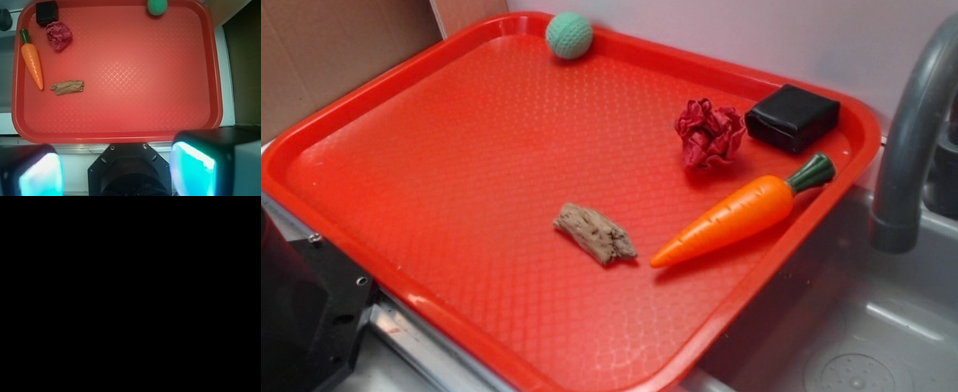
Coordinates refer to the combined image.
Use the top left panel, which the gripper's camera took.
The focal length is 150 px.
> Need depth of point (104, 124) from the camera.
About 10.9 inches.
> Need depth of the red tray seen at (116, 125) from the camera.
About 11.0 inches.
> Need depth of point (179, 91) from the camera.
About 11.7 inches.
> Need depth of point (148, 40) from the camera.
About 11.9 inches.
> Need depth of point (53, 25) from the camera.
About 10.1 inches.
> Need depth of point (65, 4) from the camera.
About 11.5 inches.
